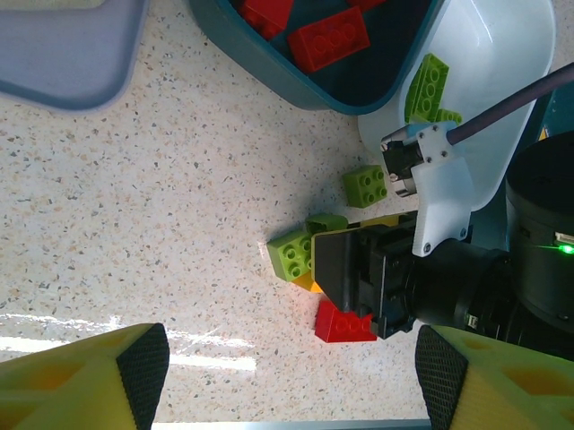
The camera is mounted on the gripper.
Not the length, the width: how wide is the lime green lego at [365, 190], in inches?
It's about 1.5 inches across.

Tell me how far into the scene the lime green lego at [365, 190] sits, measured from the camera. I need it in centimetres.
About 31.4 centimetres.

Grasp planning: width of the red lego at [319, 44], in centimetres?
Roughly 3.1 centimetres.

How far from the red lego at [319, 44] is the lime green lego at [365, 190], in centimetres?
They're about 12.7 centimetres apart.

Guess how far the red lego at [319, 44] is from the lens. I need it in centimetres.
About 26.7 centimetres from the camera.

